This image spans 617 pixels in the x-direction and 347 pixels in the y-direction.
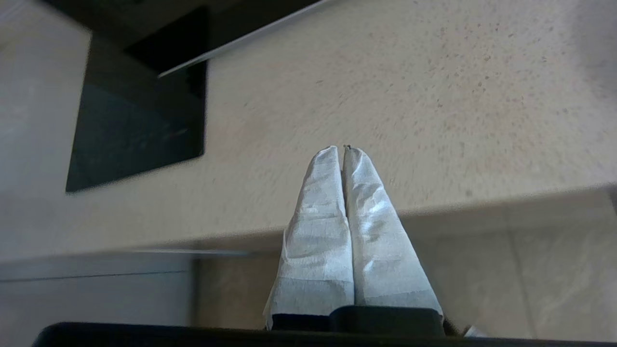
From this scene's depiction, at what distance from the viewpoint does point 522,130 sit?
0.796 ft

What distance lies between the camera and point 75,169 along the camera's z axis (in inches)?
19.65

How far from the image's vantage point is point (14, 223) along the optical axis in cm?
57.8

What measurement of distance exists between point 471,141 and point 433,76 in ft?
0.24

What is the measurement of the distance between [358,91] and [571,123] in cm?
17.9

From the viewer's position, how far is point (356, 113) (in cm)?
31.5

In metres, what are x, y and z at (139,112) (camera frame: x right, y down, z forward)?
(-0.247, -0.090, 0.445)

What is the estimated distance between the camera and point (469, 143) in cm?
25.9

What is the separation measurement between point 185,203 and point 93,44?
40.3 cm

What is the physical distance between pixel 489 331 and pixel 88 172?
3.367 ft

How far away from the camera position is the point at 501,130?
250mm

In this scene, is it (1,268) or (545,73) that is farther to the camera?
(1,268)

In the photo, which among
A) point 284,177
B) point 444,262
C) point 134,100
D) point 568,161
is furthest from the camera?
point 444,262

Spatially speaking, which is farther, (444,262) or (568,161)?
(444,262)

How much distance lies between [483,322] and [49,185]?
107.7 cm

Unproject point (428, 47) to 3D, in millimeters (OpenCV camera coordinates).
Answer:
(114, -122, 298)

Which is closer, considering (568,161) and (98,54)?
(568,161)

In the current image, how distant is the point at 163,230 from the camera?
371mm

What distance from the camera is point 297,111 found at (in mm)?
346

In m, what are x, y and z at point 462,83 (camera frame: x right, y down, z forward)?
(0.134, -0.080, 0.273)

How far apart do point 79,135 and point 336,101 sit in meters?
0.45

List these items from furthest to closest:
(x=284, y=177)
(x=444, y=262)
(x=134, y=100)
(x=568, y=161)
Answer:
1. (x=444, y=262)
2. (x=134, y=100)
3. (x=284, y=177)
4. (x=568, y=161)

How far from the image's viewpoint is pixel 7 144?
657mm
